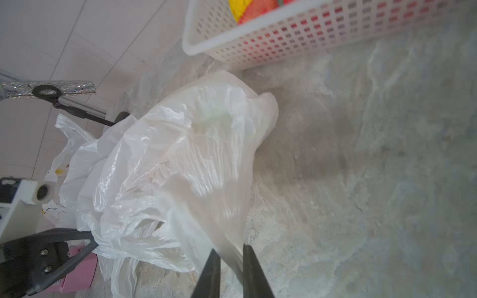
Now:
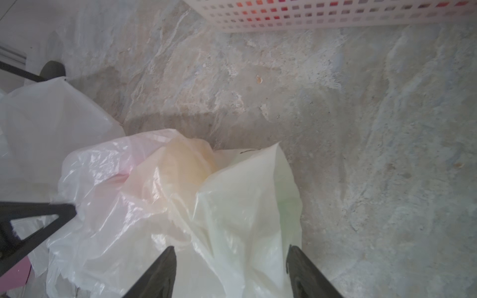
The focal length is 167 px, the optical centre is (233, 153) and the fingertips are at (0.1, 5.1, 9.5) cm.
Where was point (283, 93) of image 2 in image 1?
[286, 104]
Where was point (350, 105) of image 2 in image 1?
[342, 104]
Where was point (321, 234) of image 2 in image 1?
[330, 216]
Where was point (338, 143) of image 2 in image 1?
[335, 136]
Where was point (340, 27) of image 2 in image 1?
[326, 48]
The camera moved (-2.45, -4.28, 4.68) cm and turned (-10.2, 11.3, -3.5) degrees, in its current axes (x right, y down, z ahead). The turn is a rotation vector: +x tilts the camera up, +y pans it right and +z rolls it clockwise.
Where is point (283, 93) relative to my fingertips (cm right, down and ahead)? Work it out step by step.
Same point in image 1: (286, 104)
Lens distortion: small
Corrected for the turn = (286, 104) rotated by (10.2, -11.3, 3.5) degrees = (258, 75)
Shift in x = 258 - 283 = -25 px
Pixels from centre = 258 - 233 = 25 px
Depth = (focal length * move right - pixels from centre * move ahead) / shift = (167 * (-2.45) - 25 * 4.68) / (-25) = (-409.15 - 117) / (-25) = -526.15 / (-25) = 21.0 cm
Right of the camera ≈ 6.3 cm
Down from the camera ≈ -7.1 cm
From the fingertips = (right, down, depth) - fingertips = (6.3, -7.1, 21.0) - (0.1, 5.1, 9.5) = (6.2, -12.2, 11.5) cm
Is that point where the fingertips would close? no
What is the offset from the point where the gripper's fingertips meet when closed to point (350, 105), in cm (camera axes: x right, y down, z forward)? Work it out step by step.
Same point in image 1: (342, 104)
Lens distortion: small
Corrected for the turn = (342, 104) rotated by (10.2, -11.3, 3.5) degrees = (308, 82)
Shift in x = 308 - 350 = -42 px
Pixels from centre = 308 - 233 = 75 px
Depth = (focal length * move right - pixels from centre * move ahead) / shift = (167 * (-2.45) - 75 * 4.68) / (-42) = (-409.15 - 351) / (-42) = -760.15 / (-42) = 18.1 cm
Right of the camera ≈ 12.7 cm
Down from the camera ≈ -4.9 cm
From the fingertips = (right, down, depth) - fingertips = (12.7, -4.9, 18.1) - (0.1, 5.1, 9.5) = (12.6, -10.0, 8.6) cm
Is that point where the fingertips would close? no
